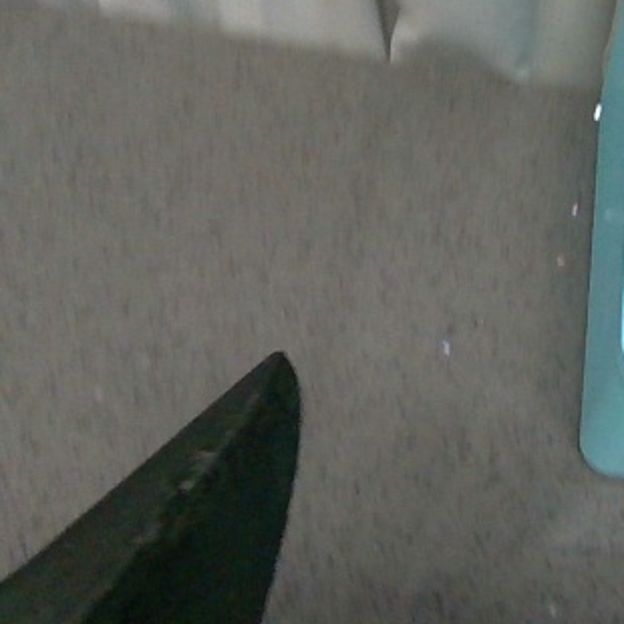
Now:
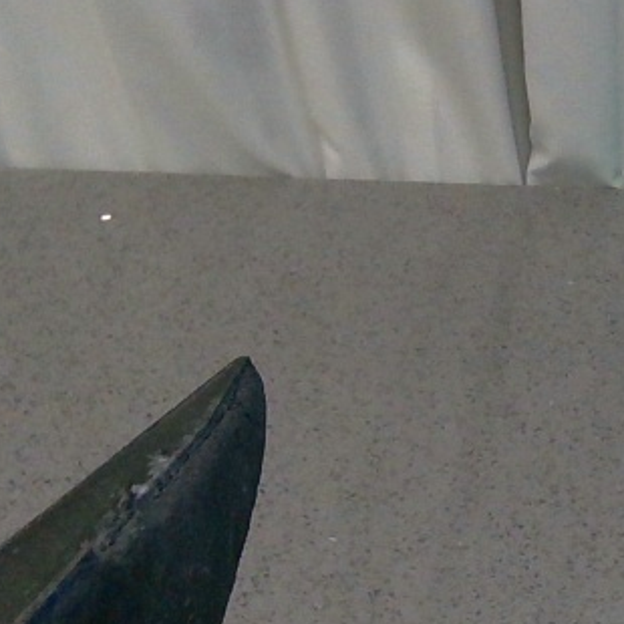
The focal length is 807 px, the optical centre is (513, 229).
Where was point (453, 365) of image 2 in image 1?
[195, 386]
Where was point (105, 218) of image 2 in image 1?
out of view
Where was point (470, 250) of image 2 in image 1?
[276, 168]
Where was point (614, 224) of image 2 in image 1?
[499, 145]
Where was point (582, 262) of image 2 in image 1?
[434, 211]
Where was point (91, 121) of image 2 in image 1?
out of view
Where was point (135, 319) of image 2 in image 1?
out of view
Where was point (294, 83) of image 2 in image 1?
out of view
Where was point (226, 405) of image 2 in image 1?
on the gripper
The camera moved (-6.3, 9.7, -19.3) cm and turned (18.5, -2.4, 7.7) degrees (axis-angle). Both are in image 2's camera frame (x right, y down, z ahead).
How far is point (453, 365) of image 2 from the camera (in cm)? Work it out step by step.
Same point in image 1: (195, 386)
Lens distortion: small
Without the rotation = (195, 386) rotated by (-18.5, 2.4, -7.7) degrees = (239, 727)
Shift in y = 727 − 365 = 362 px
Pixels from centre = 727 − 229 = 498 px
Depth = (focal length × move down − pixels from centre × move ahead) ÷ shift = (807 × 9.7 − 498 × (-19.3)) ÷ 362 = (7827.9 − (-9611.4)) ÷ 362 = 17439.3 ÷ 362 = 48.2 cm
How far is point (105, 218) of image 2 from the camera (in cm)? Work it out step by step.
Same point in image 1: out of view, so can't triangulate
Depth ≈ 59.8 cm
